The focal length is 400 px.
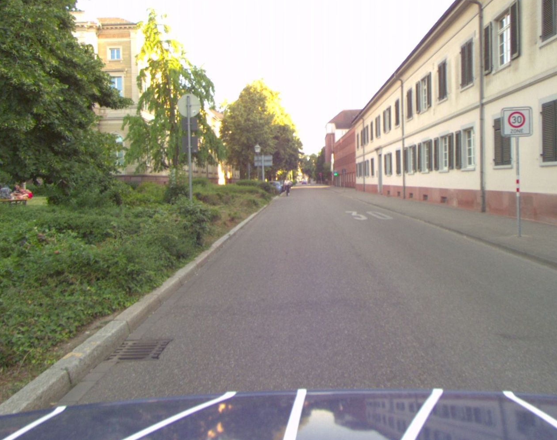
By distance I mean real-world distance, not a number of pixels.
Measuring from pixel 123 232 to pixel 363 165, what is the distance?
3890cm

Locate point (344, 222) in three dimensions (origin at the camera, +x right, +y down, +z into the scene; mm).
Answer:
(2498, 63, 14921)

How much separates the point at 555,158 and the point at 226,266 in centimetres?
902

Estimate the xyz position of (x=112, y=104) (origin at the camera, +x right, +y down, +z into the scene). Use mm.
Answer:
(-4488, -3163, 10989)

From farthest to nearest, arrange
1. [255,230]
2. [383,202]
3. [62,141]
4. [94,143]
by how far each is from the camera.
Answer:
[383,202], [255,230], [94,143], [62,141]

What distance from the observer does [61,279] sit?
491 centimetres

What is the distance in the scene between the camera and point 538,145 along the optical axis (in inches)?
425

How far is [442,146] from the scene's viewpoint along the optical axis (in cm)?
1884

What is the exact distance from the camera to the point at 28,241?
6.33m

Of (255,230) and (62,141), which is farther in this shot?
(255,230)

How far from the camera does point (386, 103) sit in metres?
30.4

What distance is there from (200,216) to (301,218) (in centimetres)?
815

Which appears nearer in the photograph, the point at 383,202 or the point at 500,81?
the point at 500,81

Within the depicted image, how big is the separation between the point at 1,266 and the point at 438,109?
18656 millimetres

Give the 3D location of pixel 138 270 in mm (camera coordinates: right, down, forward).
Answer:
(-1900, 675, 5692)

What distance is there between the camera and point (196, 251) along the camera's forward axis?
8.64m

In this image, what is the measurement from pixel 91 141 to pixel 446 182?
14775 mm

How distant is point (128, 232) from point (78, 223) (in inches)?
34.1

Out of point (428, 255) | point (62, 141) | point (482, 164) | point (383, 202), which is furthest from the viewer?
point (383, 202)

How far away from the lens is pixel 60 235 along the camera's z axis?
24.0 feet

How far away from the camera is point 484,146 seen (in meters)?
14.2

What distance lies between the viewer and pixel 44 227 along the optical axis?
7.51 meters

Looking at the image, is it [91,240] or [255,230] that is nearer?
[91,240]
